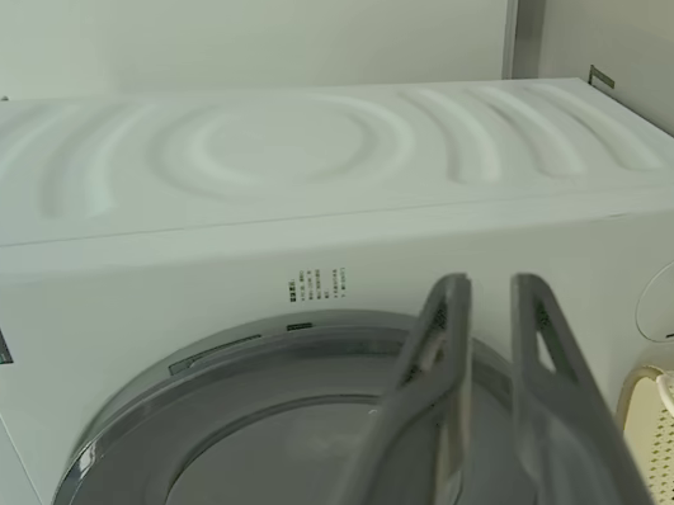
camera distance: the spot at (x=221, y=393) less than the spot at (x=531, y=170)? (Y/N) Y
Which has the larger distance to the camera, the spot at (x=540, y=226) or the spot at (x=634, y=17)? spot at (x=634, y=17)
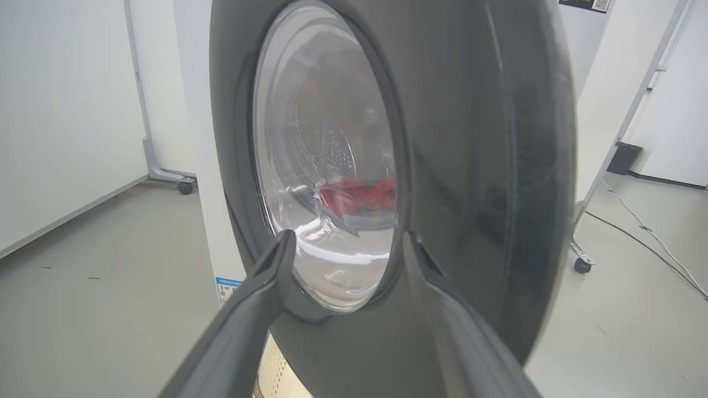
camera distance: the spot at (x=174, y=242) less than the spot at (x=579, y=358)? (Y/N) N
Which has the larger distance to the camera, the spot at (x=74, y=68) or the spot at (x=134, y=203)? spot at (x=134, y=203)
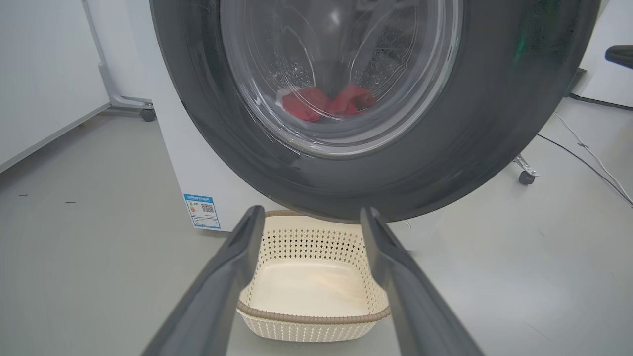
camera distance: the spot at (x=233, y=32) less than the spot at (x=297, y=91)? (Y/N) Y
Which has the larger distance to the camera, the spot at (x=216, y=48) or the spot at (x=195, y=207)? spot at (x=195, y=207)
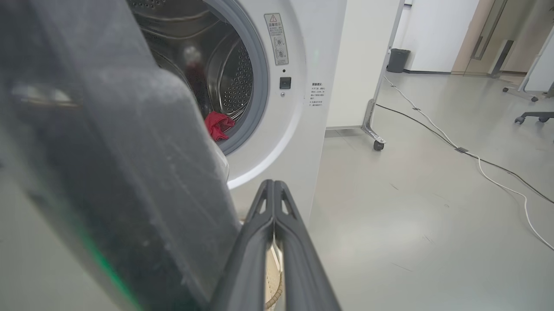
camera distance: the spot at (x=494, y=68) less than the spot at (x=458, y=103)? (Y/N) N
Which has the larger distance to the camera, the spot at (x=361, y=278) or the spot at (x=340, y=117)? spot at (x=340, y=117)
